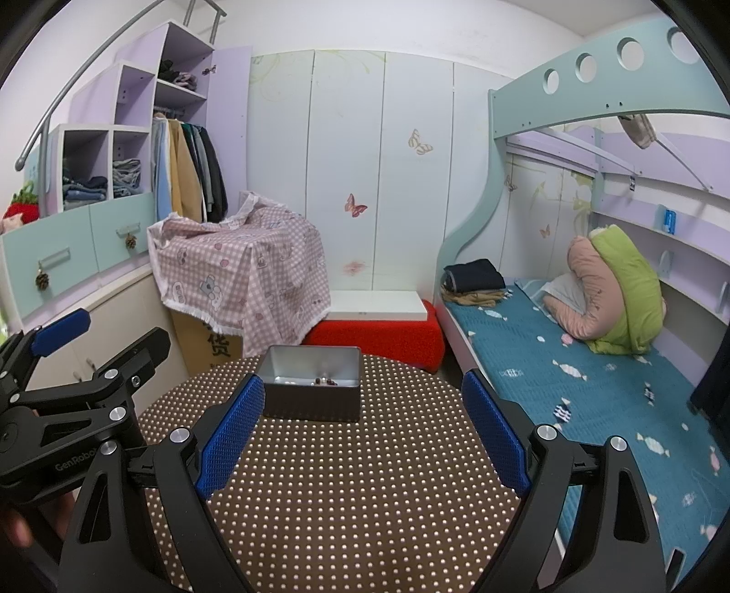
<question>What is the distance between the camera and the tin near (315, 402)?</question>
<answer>35.7 centimetres</answer>
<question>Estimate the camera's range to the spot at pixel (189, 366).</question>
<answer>108.2 centimetres</answer>
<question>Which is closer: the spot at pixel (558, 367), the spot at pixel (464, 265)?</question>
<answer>the spot at pixel (558, 367)</answer>
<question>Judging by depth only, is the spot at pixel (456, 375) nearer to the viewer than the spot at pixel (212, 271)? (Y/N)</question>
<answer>N</answer>
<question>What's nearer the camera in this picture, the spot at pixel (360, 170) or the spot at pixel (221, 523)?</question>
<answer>the spot at pixel (221, 523)</answer>
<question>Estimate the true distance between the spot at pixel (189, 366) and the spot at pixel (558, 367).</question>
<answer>156.5 centimetres</answer>
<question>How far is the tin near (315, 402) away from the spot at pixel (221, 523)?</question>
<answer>20.4 centimetres</answer>
